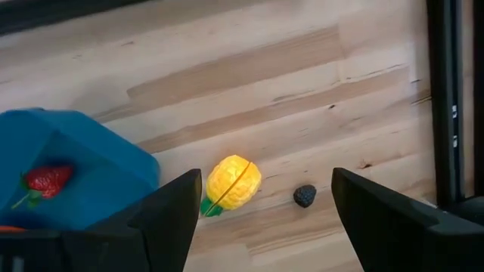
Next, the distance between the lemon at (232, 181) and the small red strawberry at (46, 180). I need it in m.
approx 0.172 m
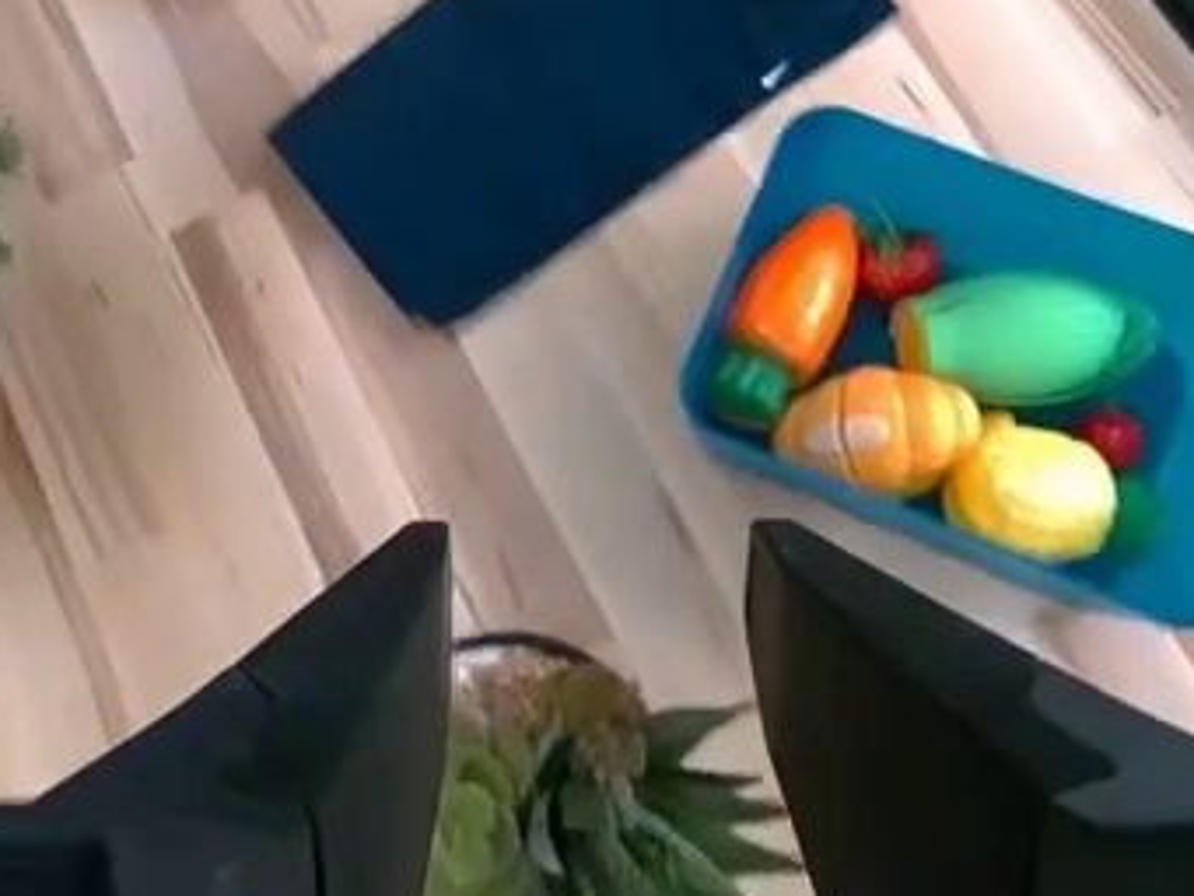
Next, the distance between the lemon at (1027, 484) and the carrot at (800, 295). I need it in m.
approx 0.100 m
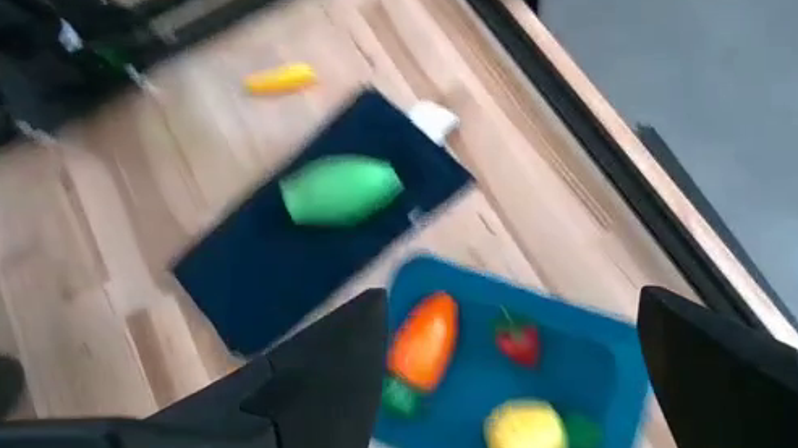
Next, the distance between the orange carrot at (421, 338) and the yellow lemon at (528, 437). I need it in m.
approx 0.100 m
